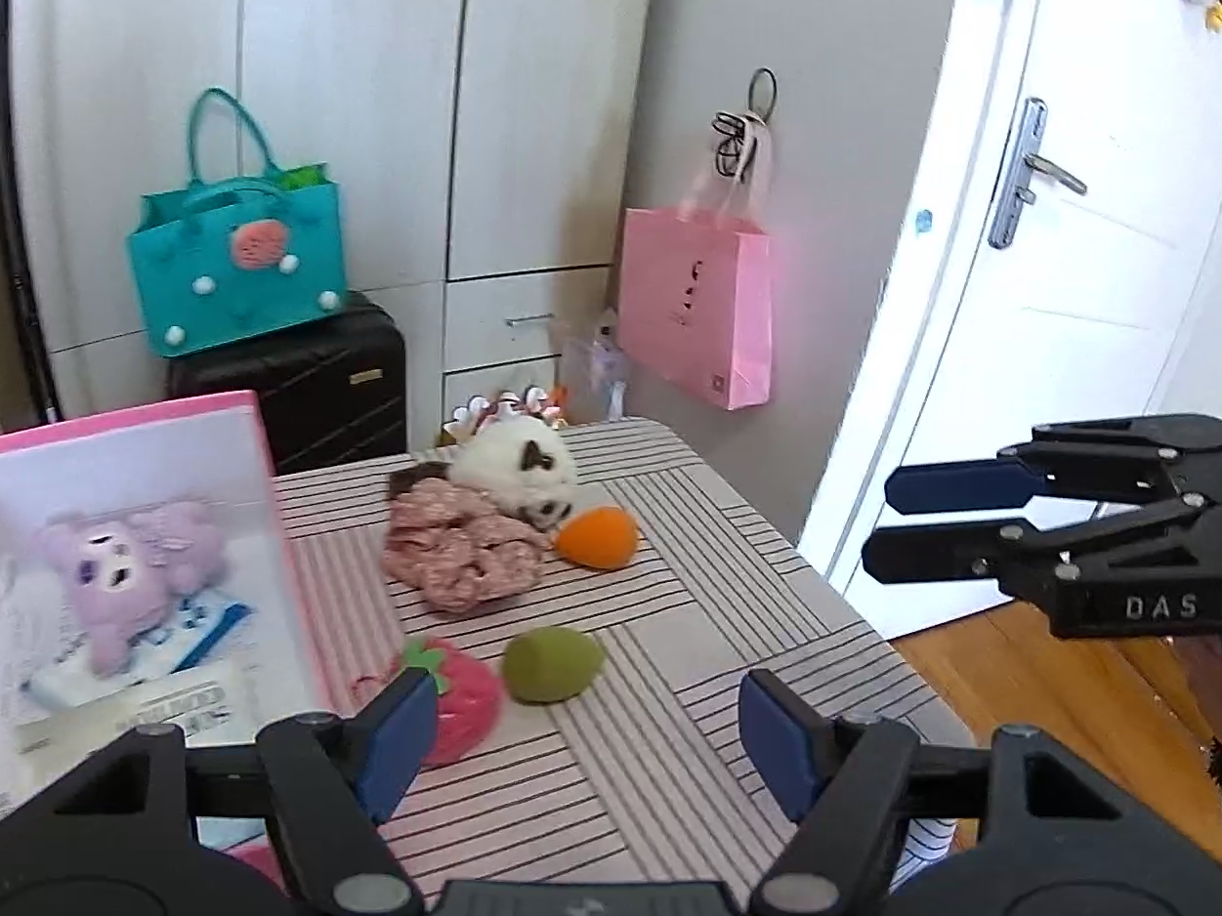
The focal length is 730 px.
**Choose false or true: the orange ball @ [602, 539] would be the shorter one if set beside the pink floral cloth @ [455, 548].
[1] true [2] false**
[1] true

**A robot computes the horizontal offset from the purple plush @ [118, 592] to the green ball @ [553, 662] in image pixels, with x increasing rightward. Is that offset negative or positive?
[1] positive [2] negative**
[1] positive

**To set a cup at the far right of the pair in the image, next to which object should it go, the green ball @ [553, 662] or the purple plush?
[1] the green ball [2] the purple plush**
[1] the green ball

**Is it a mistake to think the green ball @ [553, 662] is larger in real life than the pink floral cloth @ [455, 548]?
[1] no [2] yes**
[2] yes

